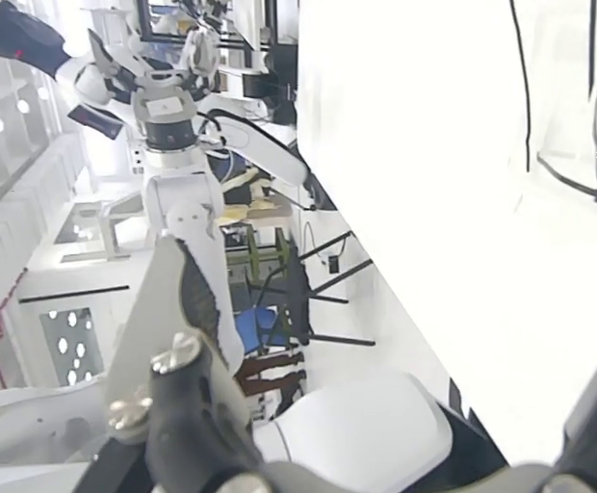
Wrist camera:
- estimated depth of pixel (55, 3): 214.6 in
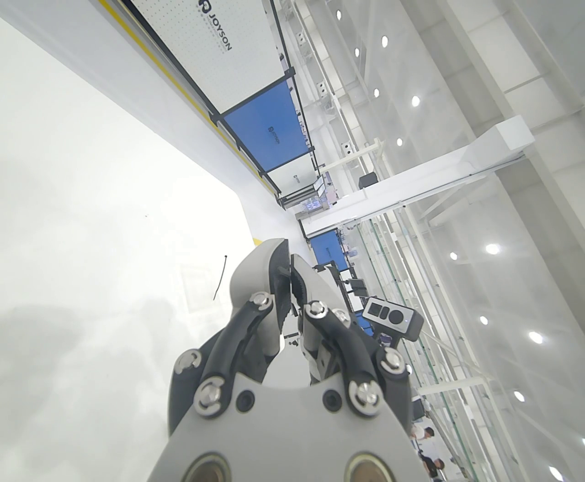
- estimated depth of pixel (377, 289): 206.4 in
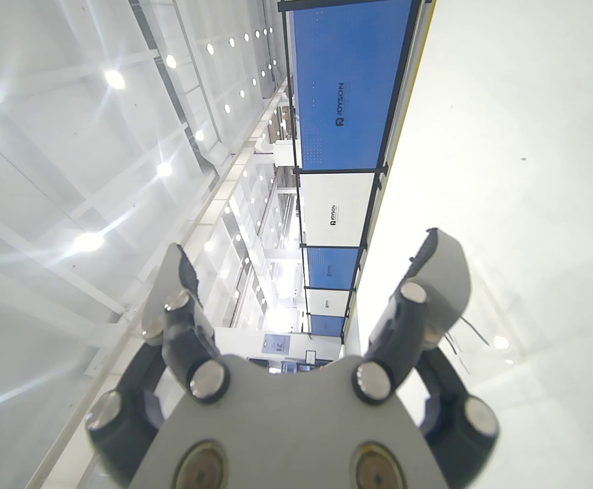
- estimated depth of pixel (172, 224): 268.5 in
